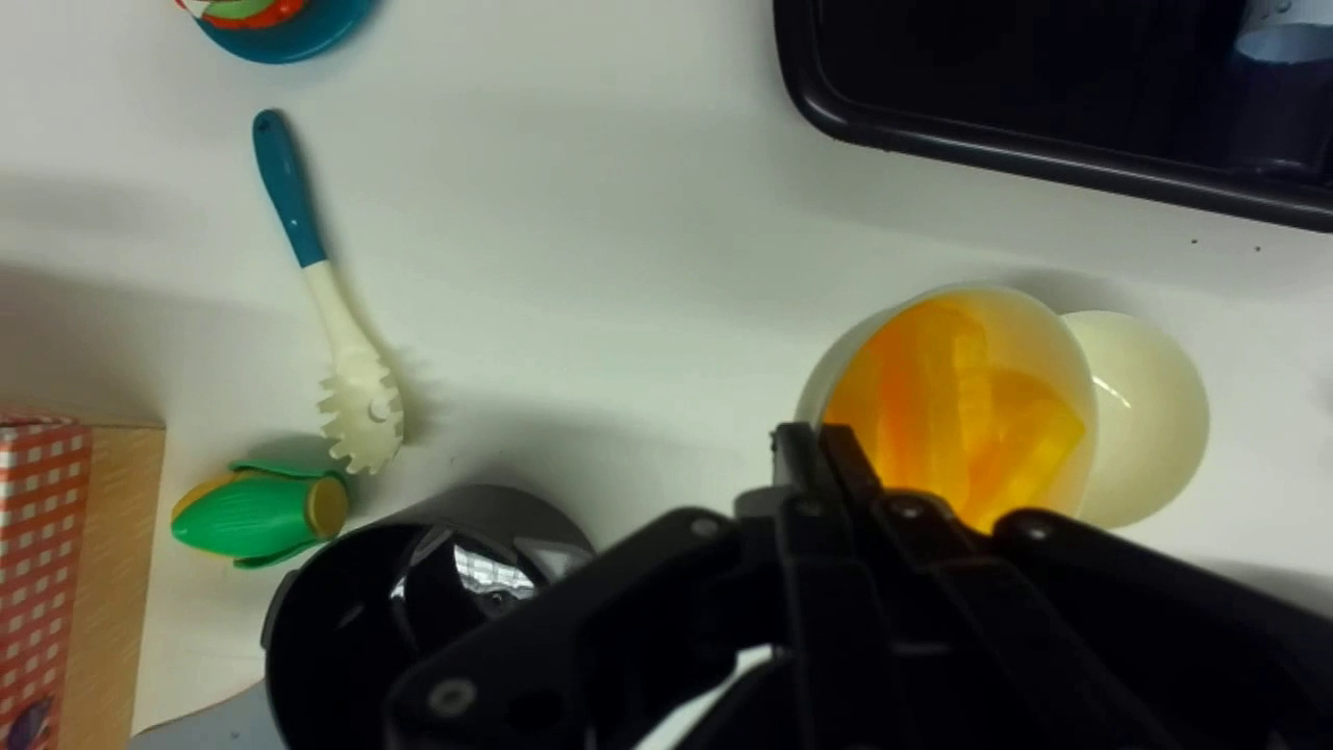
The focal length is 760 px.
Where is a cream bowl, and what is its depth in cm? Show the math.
Pixel: (1151, 417)
Edges: (1132, 317), (1144, 518)
Size in the image = sqrt((1144 - 1132)^2 + (518 - 317)^2) = 201 px
True size: about 7.5 cm
Depth = focal length * true size / size in the image = 760 * 7.5 / 201 = 28.4 cm
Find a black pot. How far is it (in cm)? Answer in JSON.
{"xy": [354, 635], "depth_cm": 30.9}
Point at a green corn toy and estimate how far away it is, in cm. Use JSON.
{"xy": [261, 515], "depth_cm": 31.4}
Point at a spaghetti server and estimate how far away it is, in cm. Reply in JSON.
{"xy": [359, 402], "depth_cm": 33.4}
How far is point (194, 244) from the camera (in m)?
0.350
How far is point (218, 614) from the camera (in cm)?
36.4
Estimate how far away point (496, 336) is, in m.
0.337
